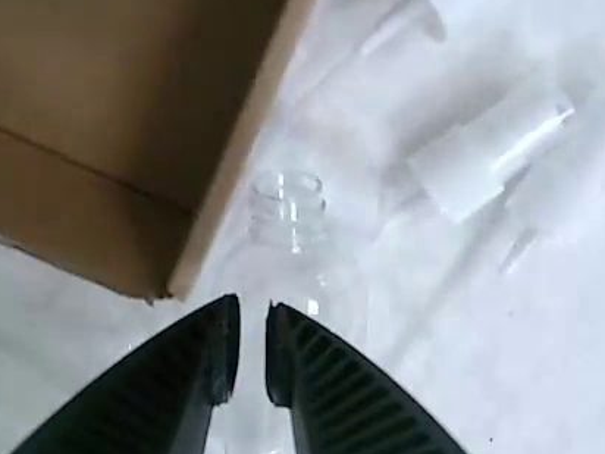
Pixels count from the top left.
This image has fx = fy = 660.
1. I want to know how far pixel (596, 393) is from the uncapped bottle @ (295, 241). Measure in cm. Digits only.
11.3
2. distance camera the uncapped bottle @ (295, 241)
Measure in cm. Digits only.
20.1
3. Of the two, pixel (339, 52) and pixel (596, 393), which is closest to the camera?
pixel (339, 52)
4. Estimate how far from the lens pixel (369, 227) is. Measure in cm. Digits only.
20.0
